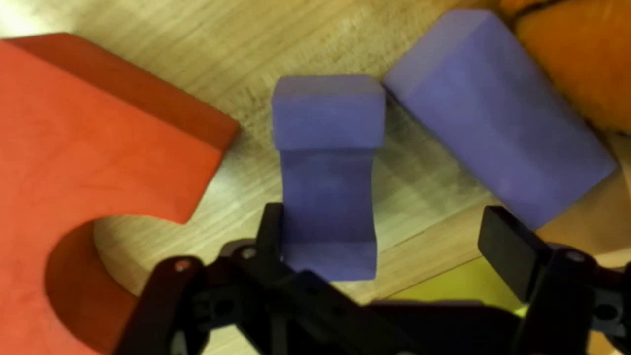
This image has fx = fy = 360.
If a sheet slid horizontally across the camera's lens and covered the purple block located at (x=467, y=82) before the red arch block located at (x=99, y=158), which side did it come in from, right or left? right
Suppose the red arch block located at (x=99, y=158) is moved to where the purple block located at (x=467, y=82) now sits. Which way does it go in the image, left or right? right
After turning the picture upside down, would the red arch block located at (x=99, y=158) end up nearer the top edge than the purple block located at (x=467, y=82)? yes
